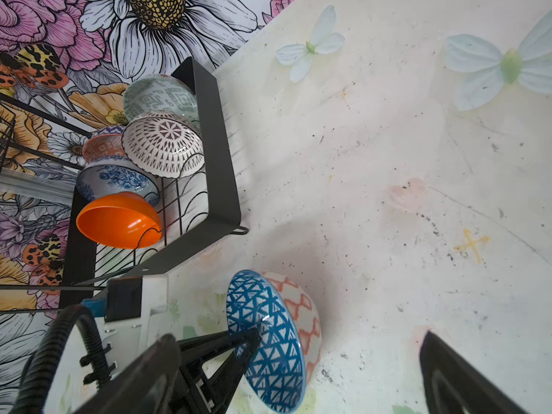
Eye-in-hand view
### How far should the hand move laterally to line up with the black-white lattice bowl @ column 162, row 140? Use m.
For the black-white lattice bowl @ column 162, row 140: 0.230 m to the left.

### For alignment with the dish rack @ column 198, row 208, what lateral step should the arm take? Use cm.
15.6 cm to the left, roughly.

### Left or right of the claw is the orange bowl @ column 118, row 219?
Left, judging by the image.

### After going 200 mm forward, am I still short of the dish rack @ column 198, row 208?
yep

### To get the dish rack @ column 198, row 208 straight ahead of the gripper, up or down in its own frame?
In the end effector's frame, pointing straight at the dish rack @ column 198, row 208 requires the gripper to move down.

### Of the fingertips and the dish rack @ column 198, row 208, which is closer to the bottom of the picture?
The fingertips are nearer the bottom of the picture than the dish rack @ column 198, row 208.

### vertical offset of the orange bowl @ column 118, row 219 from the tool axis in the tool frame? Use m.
The TCP, moving up or down in the gripper's frame to center on the orange bowl @ column 118, row 219, needs to go 0.112 m down.

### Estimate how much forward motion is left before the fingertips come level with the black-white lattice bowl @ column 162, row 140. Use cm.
Roughly 34.6 cm.

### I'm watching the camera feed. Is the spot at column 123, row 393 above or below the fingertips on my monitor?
The spot at column 123, row 393 appears below the fingertips in the frame.

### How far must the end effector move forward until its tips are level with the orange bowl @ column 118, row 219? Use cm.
It's 28.4 cm.

